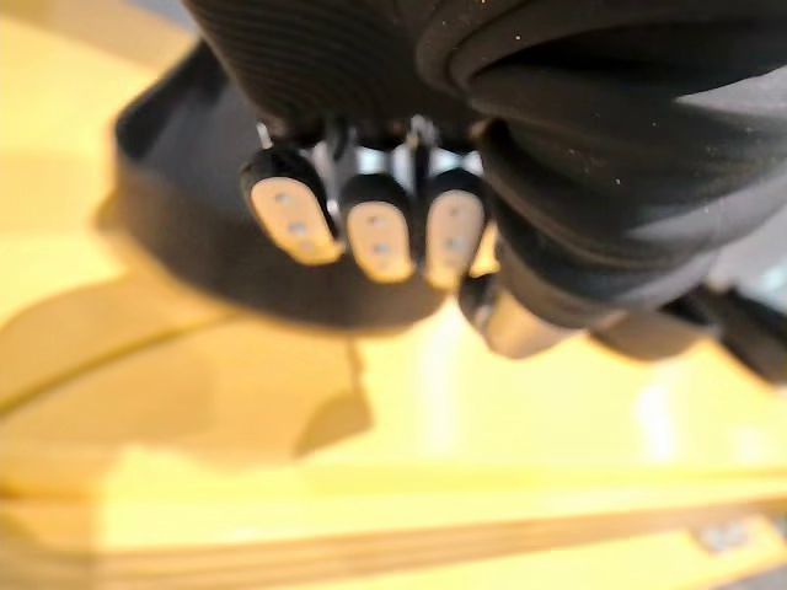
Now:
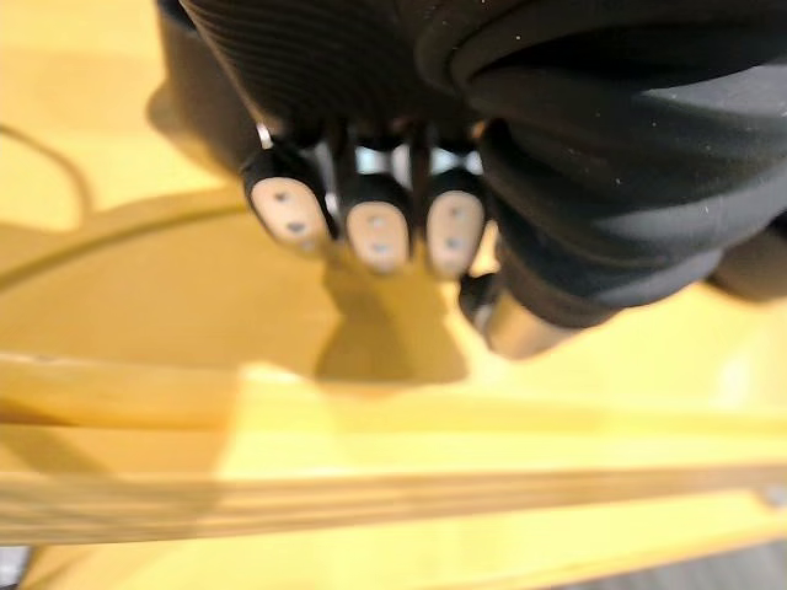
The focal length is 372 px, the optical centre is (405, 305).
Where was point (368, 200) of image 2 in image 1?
moved
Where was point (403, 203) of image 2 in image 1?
on the gripper
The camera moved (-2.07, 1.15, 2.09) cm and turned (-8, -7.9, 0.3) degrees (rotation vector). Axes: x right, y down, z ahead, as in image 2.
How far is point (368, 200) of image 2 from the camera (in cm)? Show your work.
Same point in image 1: it moved, so can't triangulate
Depth by eye ≈ 9.1 cm
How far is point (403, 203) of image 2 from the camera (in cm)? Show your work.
Same point in image 1: it moves with the camera, so can't triangulate
Depth by eye ≈ 9.5 cm
